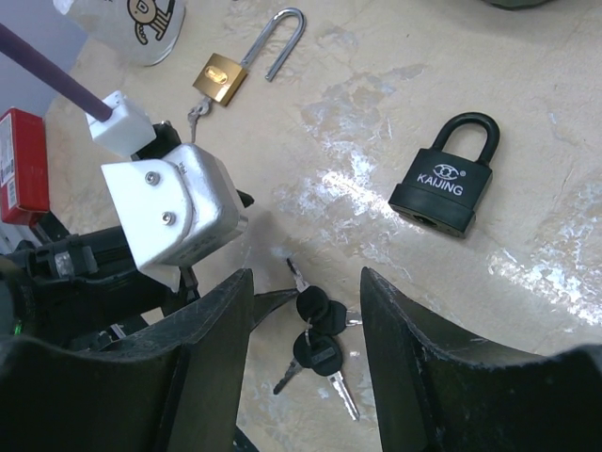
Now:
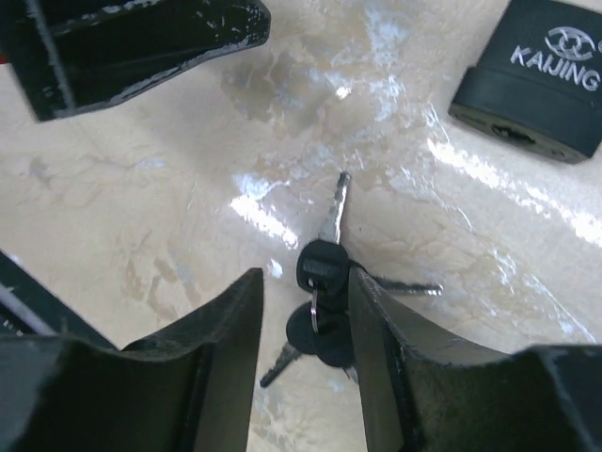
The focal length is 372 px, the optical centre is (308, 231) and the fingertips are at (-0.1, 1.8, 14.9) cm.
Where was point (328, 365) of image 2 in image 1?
[320, 376]
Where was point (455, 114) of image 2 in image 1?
[394, 209]
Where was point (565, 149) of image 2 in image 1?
[451, 228]
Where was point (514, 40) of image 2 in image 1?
[419, 170]
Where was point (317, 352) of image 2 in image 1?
[312, 366]
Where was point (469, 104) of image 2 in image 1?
[397, 203]
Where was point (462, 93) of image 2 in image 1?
[393, 198]
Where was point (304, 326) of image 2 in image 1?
[303, 345]
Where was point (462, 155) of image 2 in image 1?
[404, 235]
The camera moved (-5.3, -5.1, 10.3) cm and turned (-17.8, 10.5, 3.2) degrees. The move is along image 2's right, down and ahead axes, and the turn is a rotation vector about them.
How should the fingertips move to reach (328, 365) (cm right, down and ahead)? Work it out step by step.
Same point in image 1: (320, 376)
Lens distortion: small
Corrected for the turn = (320, 376) rotated by (17.8, -10.5, -3.2) degrees = (257, 255)
Shift in y = 255 − 365 = -110 px
Pixels from centre = 255 − 231 = 24 px
Depth = (focal length × move down − pixels from centre × move ahead) / shift = (372 × (-5.1) − 24 × 10.3) / (-110) = (-1897.2 − 247.2) / (-110) = -2144.4 / (-110) = 19.5 cm
Right of the camera = (x − centre x) × depth / focal length = (328 − 308) × 19.5 / 372 = 1.0 cm
Down from the camera = (y − centre y) × depth / focal length = (365 − 231) × 19.5 / 372 = 7.0 cm
Offset = (right, down, depth) − fingertips = (1.0, 7.0, 19.5) − (-0.1, 1.8, 14.9) = (1.1, 5.2, 4.6) cm
Between the fingers? no
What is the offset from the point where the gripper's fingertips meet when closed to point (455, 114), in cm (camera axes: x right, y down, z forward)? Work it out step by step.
Same point in image 1: (394, 209)
Lens distortion: small
Corrected for the turn = (394, 209) rotated by (17.8, -10.5, -3.2) degrees = (323, 86)
Shift in x = 323 − 455 = -132 px
Pixels from centre = 323 − 308 = 15 px
Depth = (focal length × move right − pixels from centre × move ahead) / shift = (372 × (-5.3) − 15 × 10.3) / (-132) = (-1971.6 − 154.5) / (-132) = -2126.1 / (-132) = 16.1 cm
Right of the camera = (x − centre x) × depth / focal length = (455 − 308) × 16.1 / 372 = 6.4 cm
Down from the camera = (y − centre y) × depth / focal length = (114 − 231) × 16.1 / 372 = -5.1 cm
Offset = (right, down, depth) − fingertips = (6.4, -5.1, 16.1) − (-0.1, 1.8, 14.9) = (6.5, -6.9, 1.2) cm
Between the fingers? no
